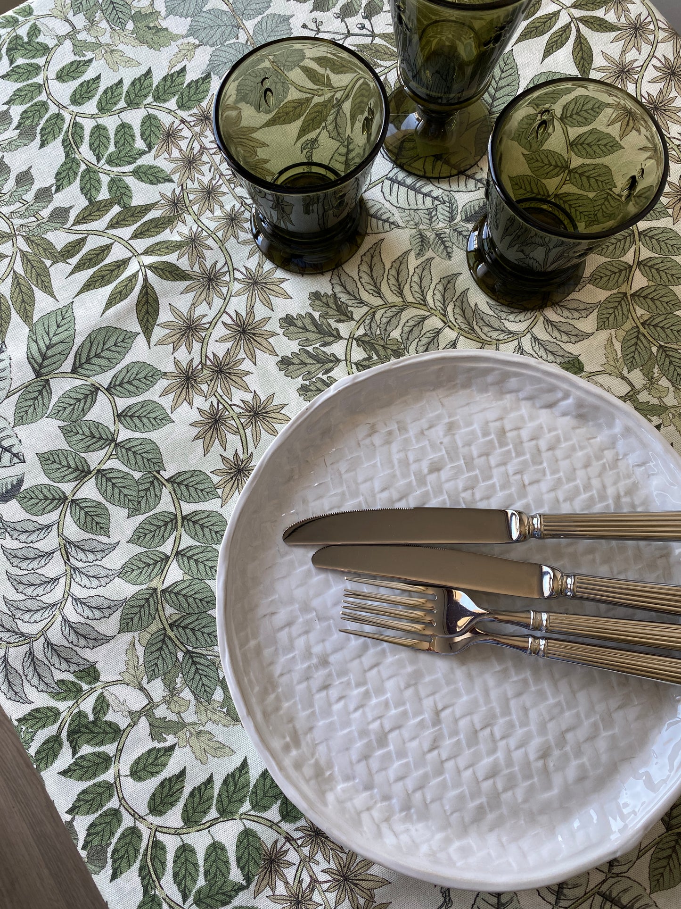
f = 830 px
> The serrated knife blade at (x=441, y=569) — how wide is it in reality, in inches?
0.7 in
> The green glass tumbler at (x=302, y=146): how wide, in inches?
3.3 in
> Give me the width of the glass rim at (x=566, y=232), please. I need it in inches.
3.4 in
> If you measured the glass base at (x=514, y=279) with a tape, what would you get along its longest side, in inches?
2.4 in
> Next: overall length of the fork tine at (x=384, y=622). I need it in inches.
1.7 in
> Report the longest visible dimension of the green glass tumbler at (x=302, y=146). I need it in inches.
4.7 in
